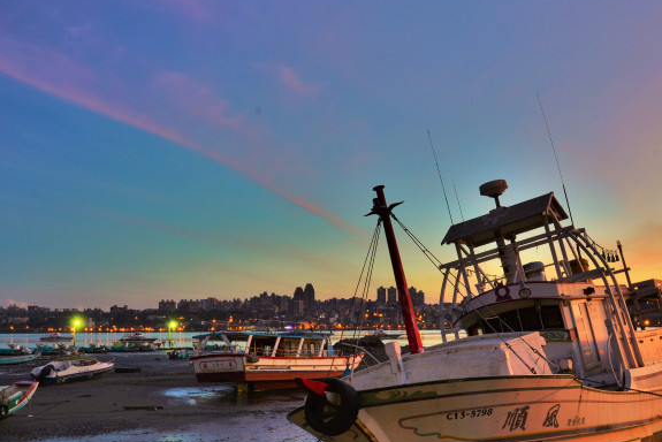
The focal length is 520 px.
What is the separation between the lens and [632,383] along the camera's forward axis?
8.67 m

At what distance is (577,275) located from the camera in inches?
464

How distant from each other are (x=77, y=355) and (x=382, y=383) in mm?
54347

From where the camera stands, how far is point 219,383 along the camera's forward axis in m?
33.0

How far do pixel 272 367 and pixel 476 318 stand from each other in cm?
2110

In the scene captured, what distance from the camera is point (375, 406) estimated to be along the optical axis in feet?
20.7

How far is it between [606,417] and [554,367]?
3.52 ft

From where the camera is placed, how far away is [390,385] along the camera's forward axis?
6820mm

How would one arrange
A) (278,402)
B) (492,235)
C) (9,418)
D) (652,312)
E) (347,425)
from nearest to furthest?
(347,425) < (492,235) < (652,312) < (9,418) < (278,402)

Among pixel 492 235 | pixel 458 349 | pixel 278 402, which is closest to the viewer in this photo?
pixel 458 349

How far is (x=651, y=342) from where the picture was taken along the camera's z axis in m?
12.1

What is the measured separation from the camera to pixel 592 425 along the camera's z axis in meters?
7.40

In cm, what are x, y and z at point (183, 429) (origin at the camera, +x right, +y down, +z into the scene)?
(-531, 764, 1799)

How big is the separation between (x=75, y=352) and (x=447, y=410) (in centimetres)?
6409

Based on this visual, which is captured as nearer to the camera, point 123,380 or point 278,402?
point 278,402

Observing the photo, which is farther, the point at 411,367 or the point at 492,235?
the point at 492,235

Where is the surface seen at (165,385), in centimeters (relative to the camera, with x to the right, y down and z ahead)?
(-1121, 1132, 3423)

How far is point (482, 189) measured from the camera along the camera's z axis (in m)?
12.6

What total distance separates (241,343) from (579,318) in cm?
3279

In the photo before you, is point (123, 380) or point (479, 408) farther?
point (123, 380)

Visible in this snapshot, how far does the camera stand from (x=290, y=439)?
53.9ft

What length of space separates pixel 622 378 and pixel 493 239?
166 inches

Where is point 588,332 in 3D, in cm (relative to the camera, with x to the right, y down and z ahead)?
(547, 240, 1050)
